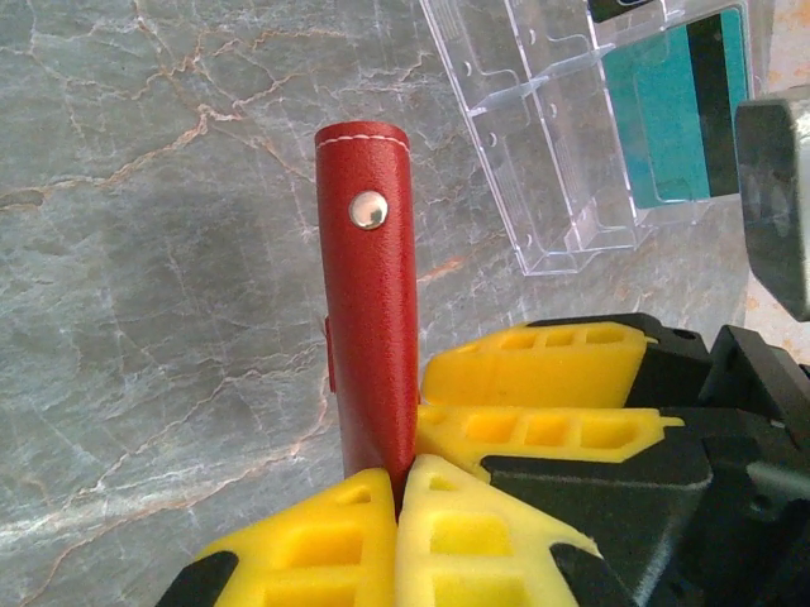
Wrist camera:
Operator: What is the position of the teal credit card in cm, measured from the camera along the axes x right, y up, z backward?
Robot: (12.8, 10.2, -22.7)
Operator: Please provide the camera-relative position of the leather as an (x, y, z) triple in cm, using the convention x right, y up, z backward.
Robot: (-0.6, 2.5, -8.4)
